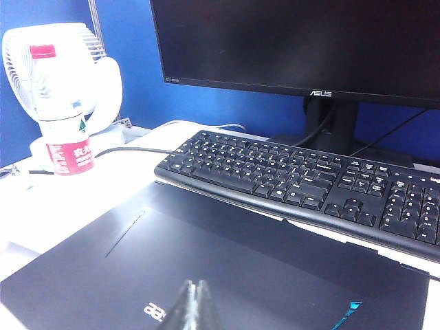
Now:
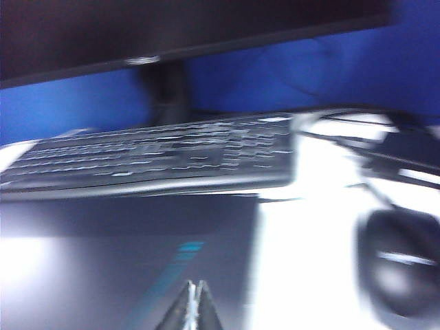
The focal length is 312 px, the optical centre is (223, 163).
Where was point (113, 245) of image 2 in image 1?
[279, 271]
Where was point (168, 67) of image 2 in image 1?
[344, 98]
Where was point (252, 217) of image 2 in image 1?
[421, 298]
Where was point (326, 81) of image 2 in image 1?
out of view
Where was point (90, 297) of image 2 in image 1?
[264, 317]
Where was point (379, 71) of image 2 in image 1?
out of view
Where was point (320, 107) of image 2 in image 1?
out of view
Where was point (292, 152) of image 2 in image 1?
out of view
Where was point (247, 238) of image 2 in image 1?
[415, 321]
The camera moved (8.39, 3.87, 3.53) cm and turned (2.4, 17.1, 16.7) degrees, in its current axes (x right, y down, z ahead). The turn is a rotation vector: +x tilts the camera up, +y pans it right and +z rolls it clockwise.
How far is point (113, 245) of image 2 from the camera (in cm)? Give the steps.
Same point in image 1: (279, 271)
Lens distortion: small
With the camera's turn undone = (279, 271) rotated by (-2.4, -17.1, -16.7) degrees = (217, 276)
Shift in x = 217 - 113 = 104 px
Pixels from centre = 217 - 223 = -6 px
Depth = (focal length * move right - pixels from centre * move ahead) / shift = (312 * 8.39 - (-6) * 3.53) / 104 = (2617.68 - (-21.18)) / 104 = 2638.86 / 104 = 25.4 cm
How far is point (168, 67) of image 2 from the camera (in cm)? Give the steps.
Same point in image 1: (344, 98)
Lens distortion: small
With the camera's turn undone = (344, 98) rotated by (-2.4, -17.1, -16.7) degrees = (226, 98)
Shift in x = 226 - 168 = 58 px
Pixels from centre = 226 - 223 = 3 px
Depth = (focal length * move right - pixels from centre * move ahead) / shift = (312 * 8.39 - 3 * 3.53) / 58 = (2617.68 - 10.59) / 58 = 2607.09 / 58 = 44.9 cm
